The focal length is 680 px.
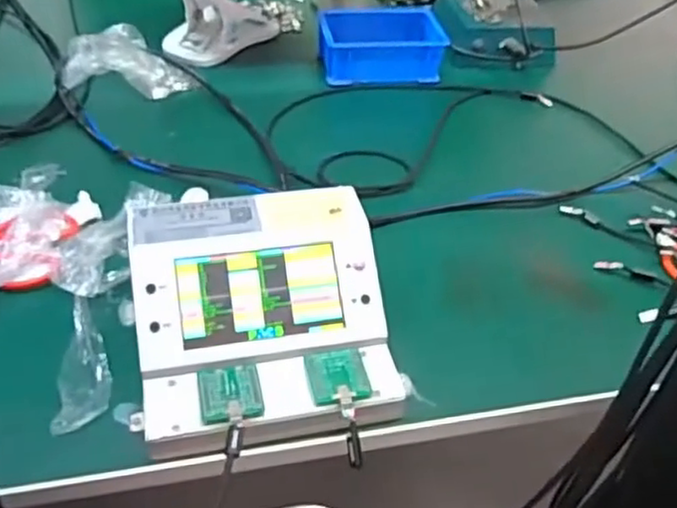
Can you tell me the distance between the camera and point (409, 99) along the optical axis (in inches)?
31.17

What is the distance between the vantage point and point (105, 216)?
0.592m

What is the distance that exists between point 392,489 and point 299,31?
2.190 ft

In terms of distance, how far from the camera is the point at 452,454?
3.232ft

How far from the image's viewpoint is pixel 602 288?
57.1cm

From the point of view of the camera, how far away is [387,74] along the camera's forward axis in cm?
80.3

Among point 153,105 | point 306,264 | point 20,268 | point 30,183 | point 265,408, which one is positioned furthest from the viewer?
point 153,105

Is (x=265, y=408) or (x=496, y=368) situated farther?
(x=496, y=368)

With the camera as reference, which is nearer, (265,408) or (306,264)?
(265,408)

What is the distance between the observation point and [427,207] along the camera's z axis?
62.5cm

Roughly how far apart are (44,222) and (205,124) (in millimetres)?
219

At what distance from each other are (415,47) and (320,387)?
19.08 inches

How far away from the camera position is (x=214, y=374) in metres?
0.451

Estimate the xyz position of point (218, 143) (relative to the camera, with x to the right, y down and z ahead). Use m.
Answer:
(-0.123, -0.113, 0.691)

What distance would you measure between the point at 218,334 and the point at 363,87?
1.481 feet

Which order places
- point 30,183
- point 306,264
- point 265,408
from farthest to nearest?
point 30,183
point 306,264
point 265,408

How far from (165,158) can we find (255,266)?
0.780ft

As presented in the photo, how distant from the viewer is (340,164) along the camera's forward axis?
68.3 centimetres

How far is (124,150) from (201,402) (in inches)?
12.93

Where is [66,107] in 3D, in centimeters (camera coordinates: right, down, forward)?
(-28.8, -15.5, 71.5)

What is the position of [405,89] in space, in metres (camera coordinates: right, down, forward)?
(0.081, -0.199, 0.816)

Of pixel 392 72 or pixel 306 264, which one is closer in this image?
pixel 306 264

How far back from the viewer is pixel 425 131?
0.734 m
